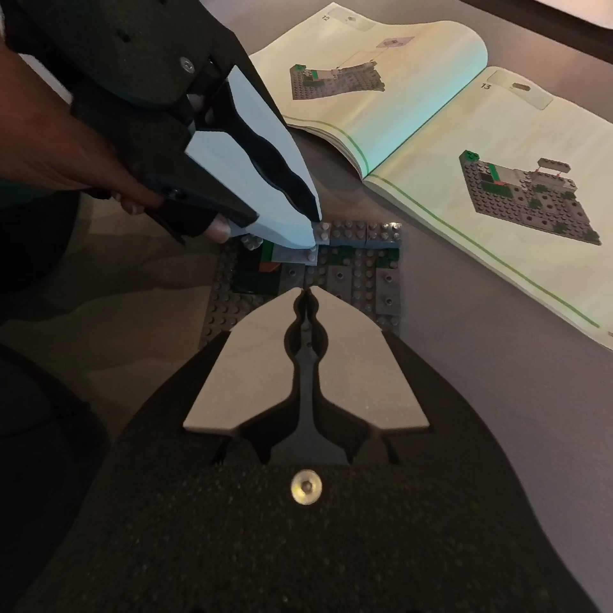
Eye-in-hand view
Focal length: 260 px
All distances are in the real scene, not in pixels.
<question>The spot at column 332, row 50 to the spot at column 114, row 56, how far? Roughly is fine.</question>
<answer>26cm</answer>
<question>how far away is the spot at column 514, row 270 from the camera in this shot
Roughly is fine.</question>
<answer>17cm</answer>
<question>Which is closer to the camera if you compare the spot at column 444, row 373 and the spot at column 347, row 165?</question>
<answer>the spot at column 444, row 373</answer>
